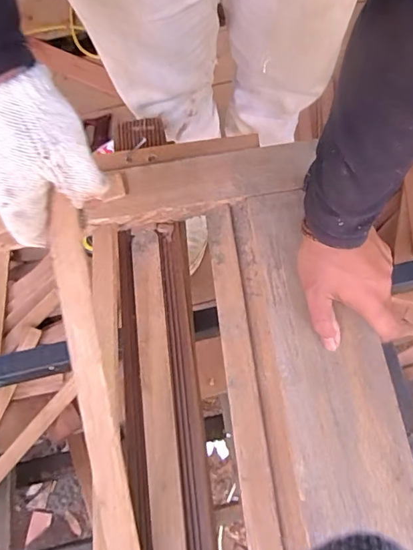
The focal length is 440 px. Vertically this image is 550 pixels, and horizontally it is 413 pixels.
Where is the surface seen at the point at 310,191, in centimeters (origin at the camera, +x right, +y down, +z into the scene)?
(9.6, -7.7, 38.8)

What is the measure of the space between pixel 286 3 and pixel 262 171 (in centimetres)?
20.9

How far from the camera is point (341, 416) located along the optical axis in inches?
15.42

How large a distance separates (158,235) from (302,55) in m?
0.307

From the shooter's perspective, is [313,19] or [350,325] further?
[313,19]

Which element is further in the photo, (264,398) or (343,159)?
(264,398)

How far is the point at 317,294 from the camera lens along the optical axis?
0.396 m

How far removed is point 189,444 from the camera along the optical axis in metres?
0.434

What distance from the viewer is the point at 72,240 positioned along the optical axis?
1.130ft

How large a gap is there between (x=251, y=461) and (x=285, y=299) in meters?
0.146

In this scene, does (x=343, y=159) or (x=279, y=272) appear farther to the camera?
(x=279, y=272)

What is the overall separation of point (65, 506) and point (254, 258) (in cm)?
143.7

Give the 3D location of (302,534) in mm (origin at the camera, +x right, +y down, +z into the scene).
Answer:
(81, 209, 378)

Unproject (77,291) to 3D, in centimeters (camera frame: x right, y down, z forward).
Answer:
(-9.5, 1.0, 34.7)

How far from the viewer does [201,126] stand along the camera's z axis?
2.275 ft

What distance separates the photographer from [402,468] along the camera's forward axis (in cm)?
37.1

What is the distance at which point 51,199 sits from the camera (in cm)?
34.5

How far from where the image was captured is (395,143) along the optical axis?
28.9 centimetres

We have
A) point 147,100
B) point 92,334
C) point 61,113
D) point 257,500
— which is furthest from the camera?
point 147,100

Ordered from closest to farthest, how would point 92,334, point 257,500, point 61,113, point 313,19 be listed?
point 61,113 < point 92,334 < point 257,500 < point 313,19

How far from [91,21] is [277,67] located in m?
0.245

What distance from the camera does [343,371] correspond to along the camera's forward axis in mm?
401

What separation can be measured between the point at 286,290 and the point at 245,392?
103mm
